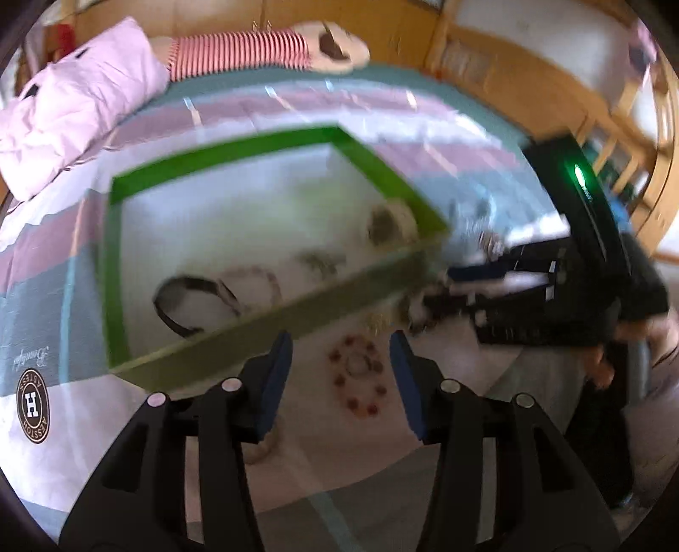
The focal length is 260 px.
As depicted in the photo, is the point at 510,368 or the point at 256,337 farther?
the point at 510,368

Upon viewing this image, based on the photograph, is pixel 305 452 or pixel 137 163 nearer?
pixel 305 452

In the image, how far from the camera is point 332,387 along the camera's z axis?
7.32 inches

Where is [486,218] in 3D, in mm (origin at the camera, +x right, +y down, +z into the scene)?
(229, -82, 357)

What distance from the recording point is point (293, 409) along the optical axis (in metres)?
0.171

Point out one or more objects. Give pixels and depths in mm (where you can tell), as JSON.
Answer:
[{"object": "red-beaded bracelet", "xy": [361, 378]}, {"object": "shallow green-rimmed box", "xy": [140, 174], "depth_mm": 196}, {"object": "dark bangle", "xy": [187, 297]}, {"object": "striped bedspread", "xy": [425, 140], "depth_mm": 479}]

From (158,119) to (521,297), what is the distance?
0.652m

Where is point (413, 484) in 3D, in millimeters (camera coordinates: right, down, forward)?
(57, 164, 145)

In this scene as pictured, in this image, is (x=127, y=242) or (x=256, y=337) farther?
(x=127, y=242)

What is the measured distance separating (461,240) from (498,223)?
109 millimetres

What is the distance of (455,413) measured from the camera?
6.2cm

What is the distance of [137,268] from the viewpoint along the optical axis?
20.3 centimetres

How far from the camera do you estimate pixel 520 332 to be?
10.3 centimetres

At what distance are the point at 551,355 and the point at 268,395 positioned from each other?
1.081 ft

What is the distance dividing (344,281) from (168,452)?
0.133m

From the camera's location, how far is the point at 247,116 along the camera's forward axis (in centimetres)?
42.2

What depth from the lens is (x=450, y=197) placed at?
0.366 metres

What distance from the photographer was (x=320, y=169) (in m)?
0.339
